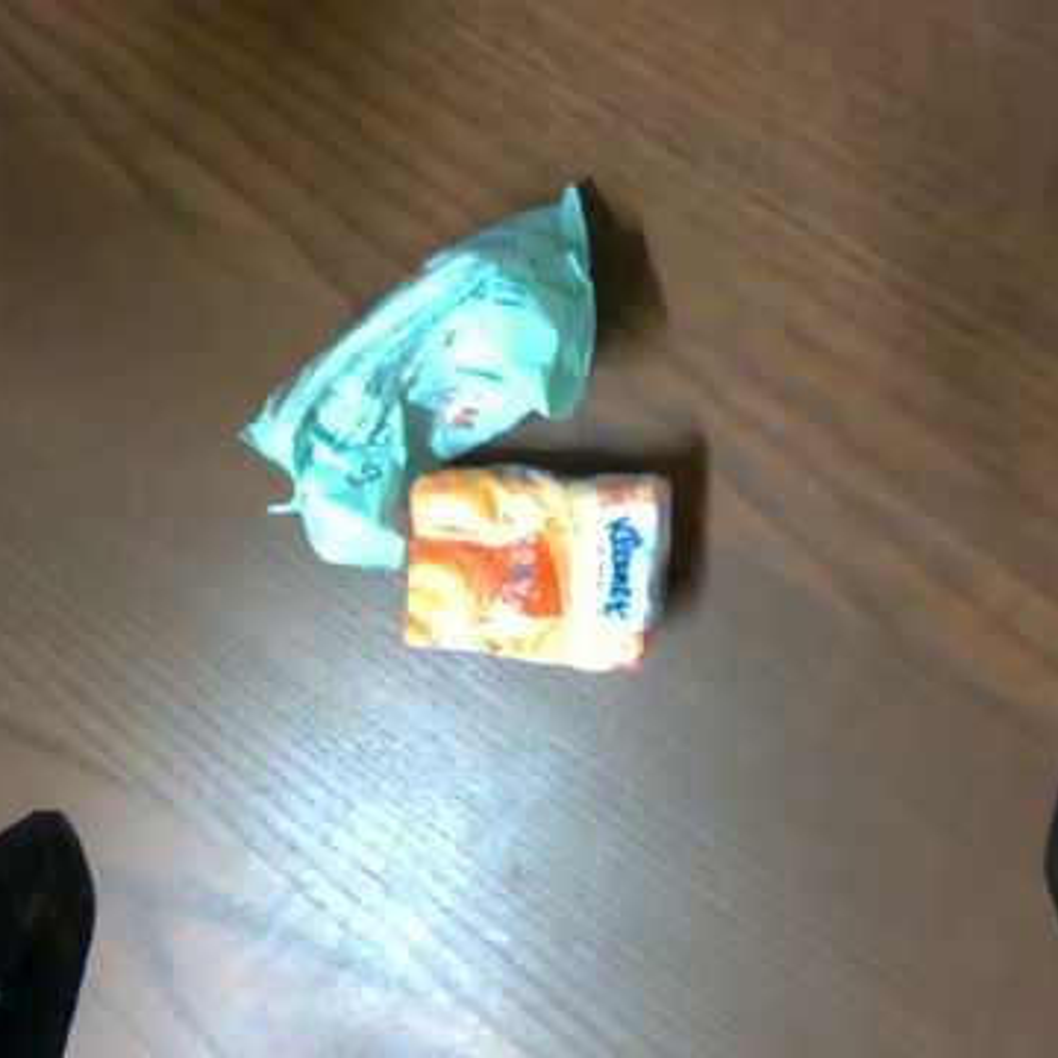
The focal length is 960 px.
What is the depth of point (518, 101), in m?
0.287
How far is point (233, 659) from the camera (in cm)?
32.1
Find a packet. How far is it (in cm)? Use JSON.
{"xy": [539, 548], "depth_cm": 26.5}
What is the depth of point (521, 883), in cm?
30.4
